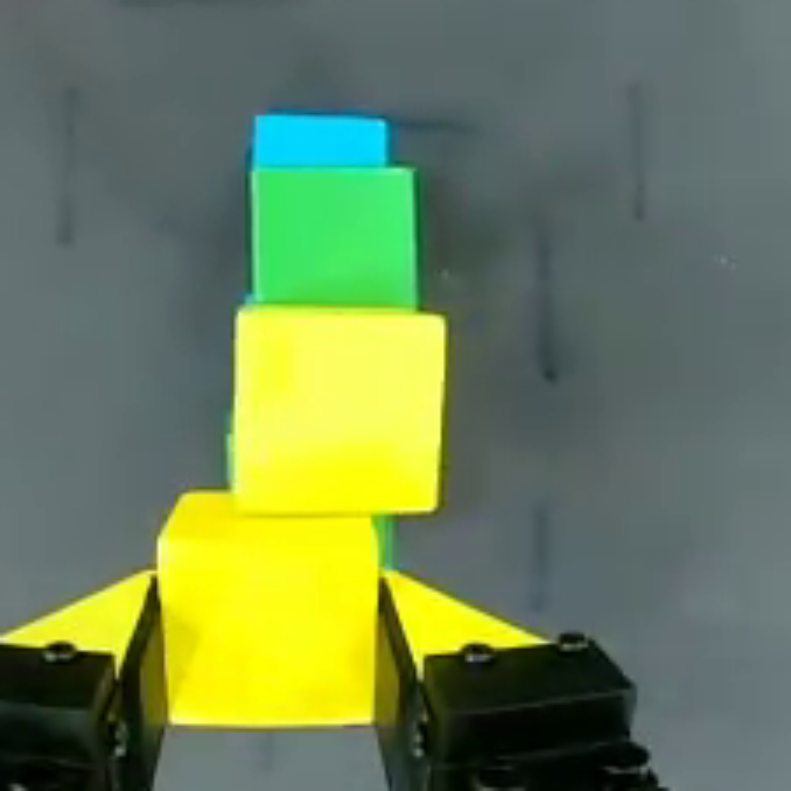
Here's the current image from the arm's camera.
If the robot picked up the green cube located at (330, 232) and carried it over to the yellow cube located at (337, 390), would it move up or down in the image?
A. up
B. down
B

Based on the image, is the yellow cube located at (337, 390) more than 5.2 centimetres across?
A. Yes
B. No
B

